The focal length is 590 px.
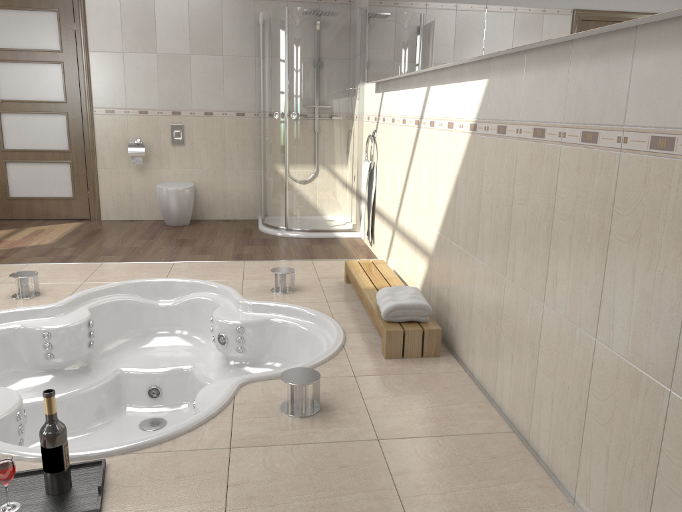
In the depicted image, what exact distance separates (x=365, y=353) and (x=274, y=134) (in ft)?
9.51

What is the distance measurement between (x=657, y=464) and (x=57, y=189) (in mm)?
5661

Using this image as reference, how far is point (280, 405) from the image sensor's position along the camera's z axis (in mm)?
2248

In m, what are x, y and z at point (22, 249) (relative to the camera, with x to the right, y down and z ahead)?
(-2.47, -0.05, 4.58)

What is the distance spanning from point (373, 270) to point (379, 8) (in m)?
1.78

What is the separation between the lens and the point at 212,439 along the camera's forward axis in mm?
2004

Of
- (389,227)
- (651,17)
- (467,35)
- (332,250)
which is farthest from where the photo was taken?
(332,250)

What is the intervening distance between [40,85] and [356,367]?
454cm

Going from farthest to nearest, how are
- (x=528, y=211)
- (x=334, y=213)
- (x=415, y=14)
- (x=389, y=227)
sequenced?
1. (x=334, y=213)
2. (x=389, y=227)
3. (x=415, y=14)
4. (x=528, y=211)

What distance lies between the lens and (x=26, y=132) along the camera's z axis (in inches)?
218

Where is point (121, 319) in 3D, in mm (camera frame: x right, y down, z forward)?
(-1362, 391, 3666)

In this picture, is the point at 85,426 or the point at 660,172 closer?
the point at 660,172

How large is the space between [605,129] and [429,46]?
4.84 feet

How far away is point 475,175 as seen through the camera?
8.16ft

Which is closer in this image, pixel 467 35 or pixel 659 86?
pixel 659 86

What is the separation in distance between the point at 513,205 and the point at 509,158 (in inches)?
6.9

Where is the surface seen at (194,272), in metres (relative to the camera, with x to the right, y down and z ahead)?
(-1.00, 0.11, 4.03)

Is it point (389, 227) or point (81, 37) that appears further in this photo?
point (81, 37)

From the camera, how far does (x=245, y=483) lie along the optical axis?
1.77 meters

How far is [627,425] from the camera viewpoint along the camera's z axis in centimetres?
148

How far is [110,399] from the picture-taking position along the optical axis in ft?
11.0

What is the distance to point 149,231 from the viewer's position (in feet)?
17.5

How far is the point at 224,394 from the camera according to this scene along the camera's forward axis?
2.28m
